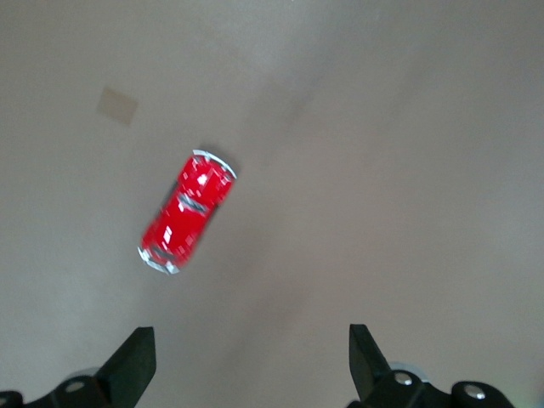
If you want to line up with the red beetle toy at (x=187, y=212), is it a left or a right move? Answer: Left.
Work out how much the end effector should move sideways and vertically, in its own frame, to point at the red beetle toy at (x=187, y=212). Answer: It's 65 mm left and 48 mm up.
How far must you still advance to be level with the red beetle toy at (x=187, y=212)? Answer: Something like 125 mm.
